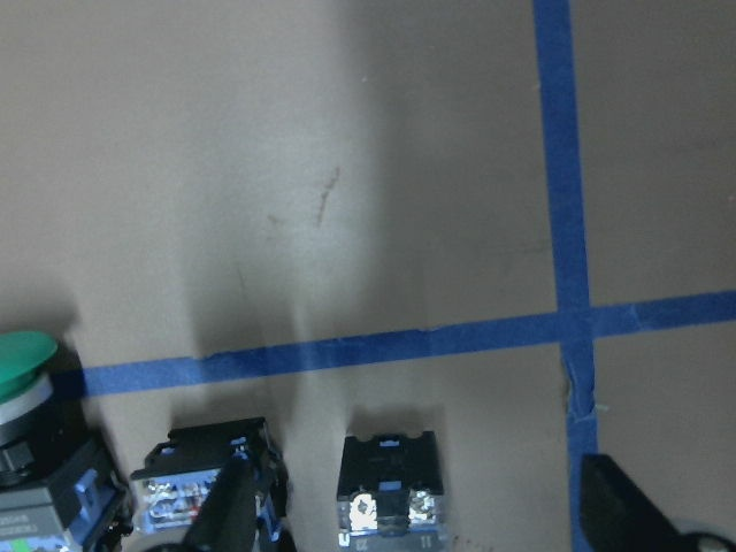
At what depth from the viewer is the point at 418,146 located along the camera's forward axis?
15.5 cm

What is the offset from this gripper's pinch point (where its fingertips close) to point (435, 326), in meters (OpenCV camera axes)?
(0.008, -0.042, 0.007)

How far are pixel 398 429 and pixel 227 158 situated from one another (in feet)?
0.332

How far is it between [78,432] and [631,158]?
0.631 ft

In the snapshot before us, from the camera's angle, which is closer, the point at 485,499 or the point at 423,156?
the point at 423,156

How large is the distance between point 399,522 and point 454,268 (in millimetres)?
74

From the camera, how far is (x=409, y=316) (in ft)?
0.547

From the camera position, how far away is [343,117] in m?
0.154

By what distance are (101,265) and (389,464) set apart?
107mm

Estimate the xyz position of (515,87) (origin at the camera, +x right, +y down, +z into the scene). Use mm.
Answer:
(41, -54, 151)

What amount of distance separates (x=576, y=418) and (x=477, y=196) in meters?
0.079

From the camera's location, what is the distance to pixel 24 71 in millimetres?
153

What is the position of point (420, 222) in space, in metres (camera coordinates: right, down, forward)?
(0.015, -0.017, 0.160)

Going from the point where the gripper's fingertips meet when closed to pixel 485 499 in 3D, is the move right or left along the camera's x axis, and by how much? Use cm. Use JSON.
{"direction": "right", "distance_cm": 2.6}

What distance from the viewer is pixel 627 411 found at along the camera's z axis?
0.172m

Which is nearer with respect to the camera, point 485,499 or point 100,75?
point 100,75

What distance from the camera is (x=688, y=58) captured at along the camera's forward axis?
0.149m

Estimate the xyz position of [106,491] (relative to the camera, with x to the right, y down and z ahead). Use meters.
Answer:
(-0.086, 0.069, 0.173)

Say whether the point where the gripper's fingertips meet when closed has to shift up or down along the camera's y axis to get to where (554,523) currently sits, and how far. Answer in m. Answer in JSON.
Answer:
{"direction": "down", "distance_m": 0.026}

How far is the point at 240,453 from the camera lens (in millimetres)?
156

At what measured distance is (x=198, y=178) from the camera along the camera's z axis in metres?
0.159

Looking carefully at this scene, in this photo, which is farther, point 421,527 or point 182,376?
point 182,376

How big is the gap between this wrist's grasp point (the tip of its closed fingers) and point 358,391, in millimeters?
29

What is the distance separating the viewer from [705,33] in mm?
147

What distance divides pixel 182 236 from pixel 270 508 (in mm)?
87
